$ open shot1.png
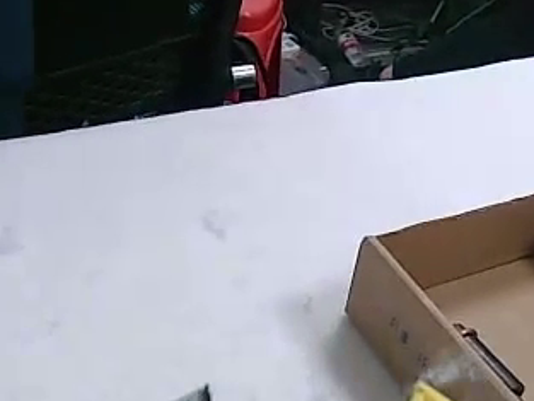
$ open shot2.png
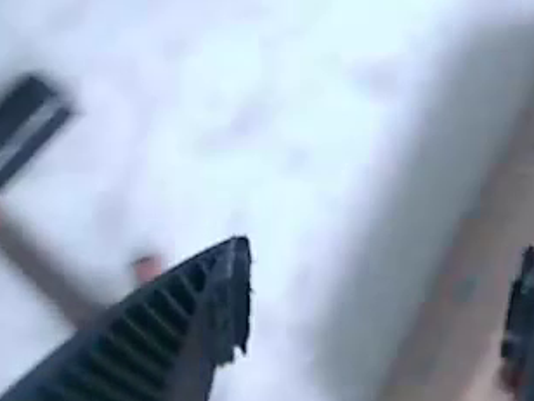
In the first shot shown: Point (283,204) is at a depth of 522mm.
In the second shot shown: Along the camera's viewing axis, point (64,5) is 219mm out.
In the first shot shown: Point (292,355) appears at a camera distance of 411mm.
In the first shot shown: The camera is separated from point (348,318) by 438mm.
